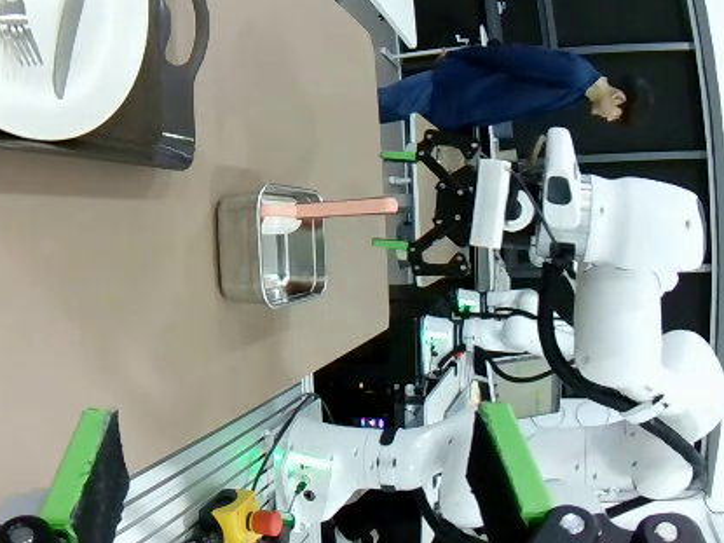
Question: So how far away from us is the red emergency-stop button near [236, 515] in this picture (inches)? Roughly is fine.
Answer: Somewhere near 33 in.

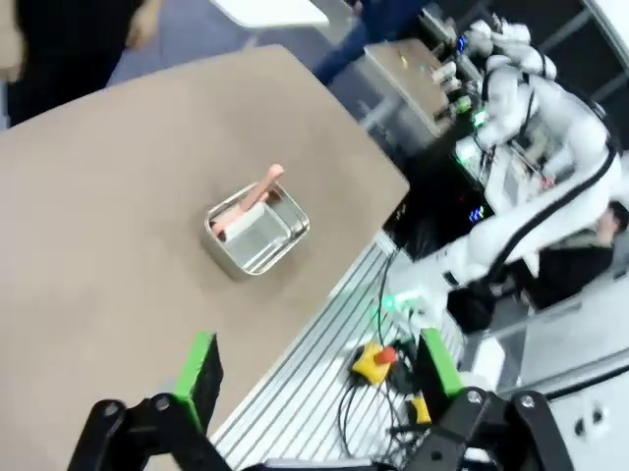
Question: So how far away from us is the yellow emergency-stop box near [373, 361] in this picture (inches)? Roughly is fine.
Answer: Somewhere near 31 in.

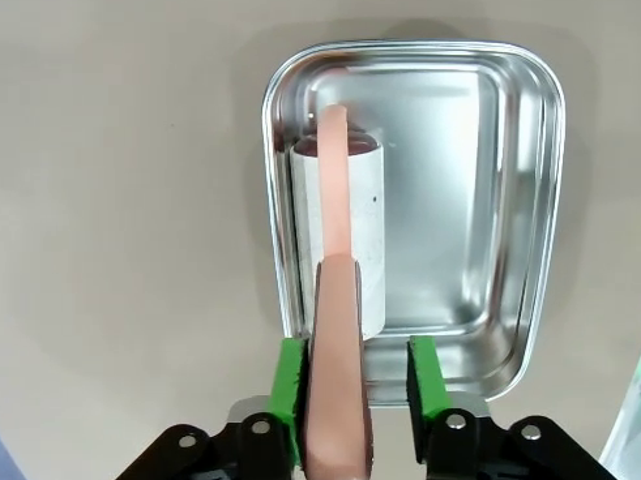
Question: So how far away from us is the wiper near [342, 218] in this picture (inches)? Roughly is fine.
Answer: Somewhere near 8 in.

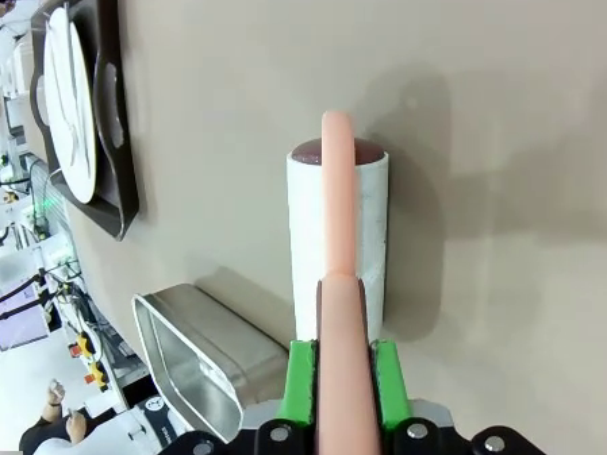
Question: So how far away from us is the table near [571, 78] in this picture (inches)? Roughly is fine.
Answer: Somewhere near 6 in.

